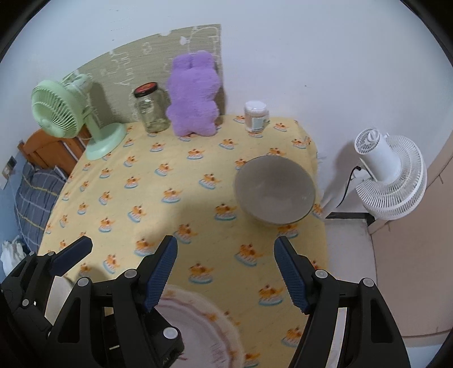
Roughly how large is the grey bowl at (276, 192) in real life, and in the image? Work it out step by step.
Real size ≈ 12.6 cm
Opposite edges: (236, 174), (313, 205)
Size in the image = sqrt((313 - 236)^2 + (205 - 174)^2) = 83 px
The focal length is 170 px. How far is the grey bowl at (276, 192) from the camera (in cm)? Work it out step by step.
Distance = focal length * real size / size in the image = 170 * 12.6 / 83 = 25.8 cm
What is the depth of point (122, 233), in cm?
29.3
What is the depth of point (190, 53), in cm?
32.6
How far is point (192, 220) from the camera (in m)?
0.303
